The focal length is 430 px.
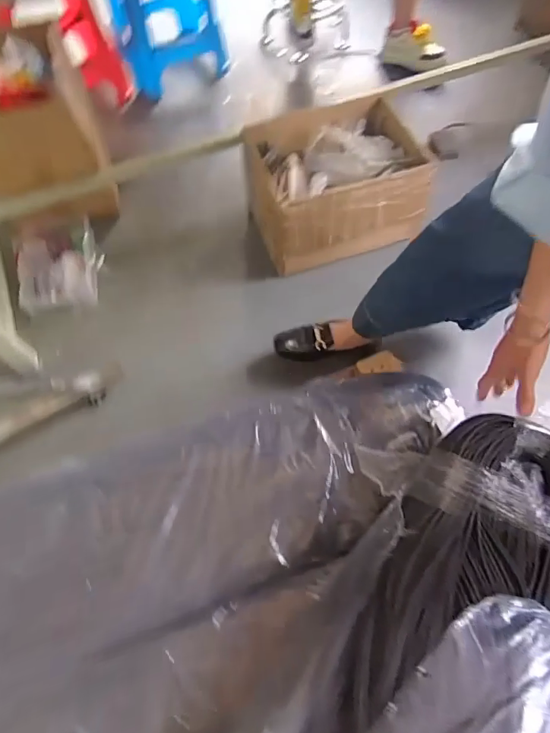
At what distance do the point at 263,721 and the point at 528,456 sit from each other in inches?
18.25

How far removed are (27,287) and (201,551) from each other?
798 mm

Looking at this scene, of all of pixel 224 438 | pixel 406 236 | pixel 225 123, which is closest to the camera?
pixel 224 438

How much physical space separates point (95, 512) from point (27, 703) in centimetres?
24.4

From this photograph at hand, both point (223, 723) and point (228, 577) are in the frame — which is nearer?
point (223, 723)

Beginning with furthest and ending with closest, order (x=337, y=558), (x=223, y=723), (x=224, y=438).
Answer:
(x=224, y=438) → (x=337, y=558) → (x=223, y=723)

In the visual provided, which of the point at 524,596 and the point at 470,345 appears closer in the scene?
the point at 524,596

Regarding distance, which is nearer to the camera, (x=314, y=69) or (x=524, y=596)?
(x=524, y=596)

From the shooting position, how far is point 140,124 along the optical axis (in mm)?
1501

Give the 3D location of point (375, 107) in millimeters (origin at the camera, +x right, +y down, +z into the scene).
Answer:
(272, -698, 1167)

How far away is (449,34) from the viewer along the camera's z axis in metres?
2.103

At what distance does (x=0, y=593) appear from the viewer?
2.301 feet

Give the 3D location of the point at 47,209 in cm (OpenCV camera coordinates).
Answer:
(-61.5, -42.4, 116.8)

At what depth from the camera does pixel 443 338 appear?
1.047m

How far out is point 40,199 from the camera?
1144mm

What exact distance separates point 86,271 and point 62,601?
0.766 m

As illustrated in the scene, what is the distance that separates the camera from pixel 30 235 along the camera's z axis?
1179 millimetres

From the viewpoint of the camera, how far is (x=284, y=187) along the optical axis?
3.600 feet

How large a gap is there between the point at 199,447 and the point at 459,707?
1.578ft

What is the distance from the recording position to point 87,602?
0.634m

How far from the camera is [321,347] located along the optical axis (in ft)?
3.076

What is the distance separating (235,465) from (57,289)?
0.668m

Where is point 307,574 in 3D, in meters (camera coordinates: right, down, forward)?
(0.048, 0.311, 0.646)
